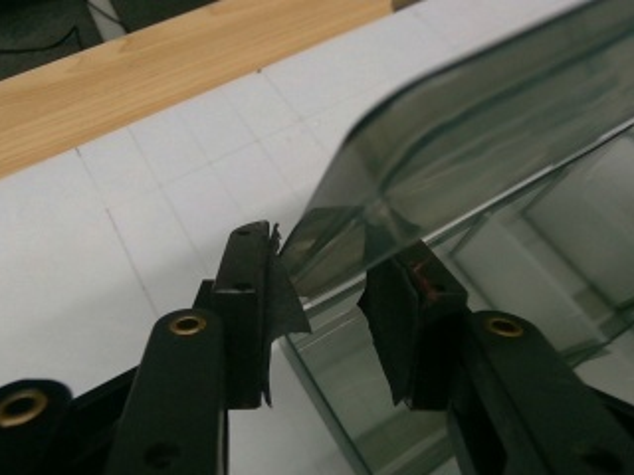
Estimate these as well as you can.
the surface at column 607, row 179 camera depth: 22 cm.
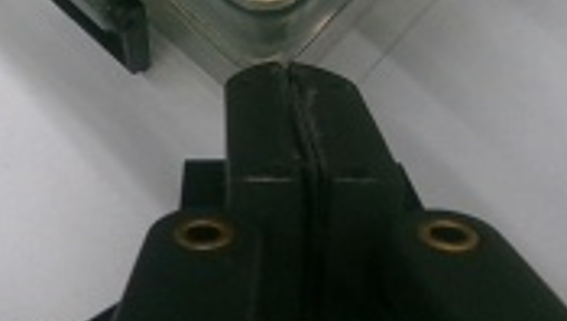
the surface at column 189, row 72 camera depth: 14 cm.
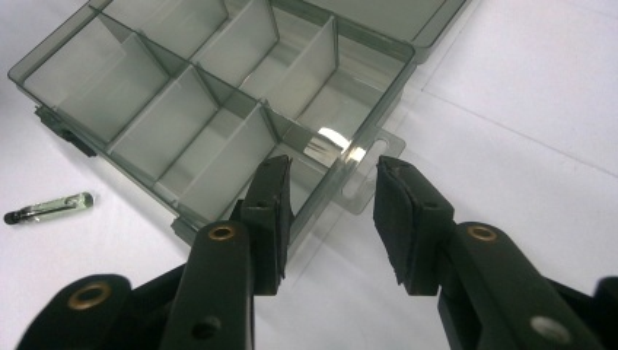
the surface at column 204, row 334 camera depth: 5 cm.
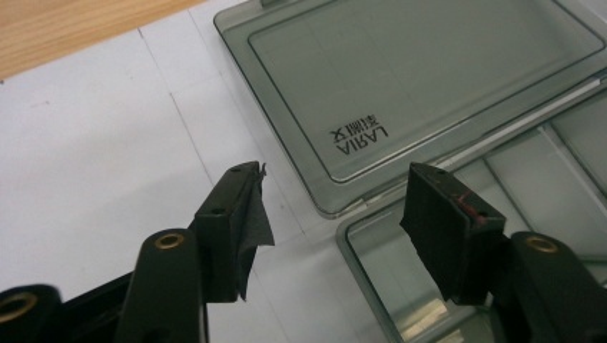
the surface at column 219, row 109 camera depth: 18 cm.
